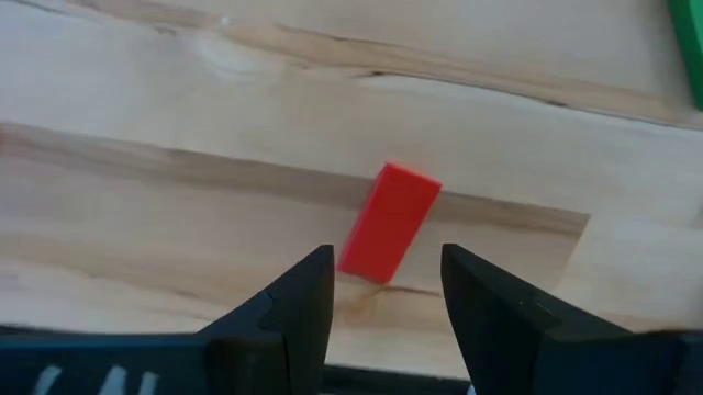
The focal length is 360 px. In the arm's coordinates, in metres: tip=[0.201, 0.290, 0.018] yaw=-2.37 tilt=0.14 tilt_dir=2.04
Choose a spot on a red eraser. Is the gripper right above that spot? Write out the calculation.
Red eraser: pixel (390, 221)
Spot straight below the gripper: (391, 223)
Gap right in the image ~ 0.000 m
Gap up in the image ~ 0.001 m
Image right, in the arm's axes = (cos(yaw), sin(yaw)) = (cos(-2.37), sin(-2.37)) = (-0.717, -0.697)
Image up, in the arm's axes = (-sin(yaw), cos(yaw)) = (0.697, -0.717)
Move = gap right * image right + gap up * image up = 0.000 * (-0.717, -0.697) + 0.001 * (0.697, -0.717) = (0.001, -0.001) m
Goal = tip + move = (0.201, 0.290) + (0.001, -0.001) = (0.202, 0.289) m
Length of the move = sqrt(0.001**2 + (-0.001)**2) = 0.001 m
Lined up (within 0.02 m)? 0.001 < 0.02, so yes
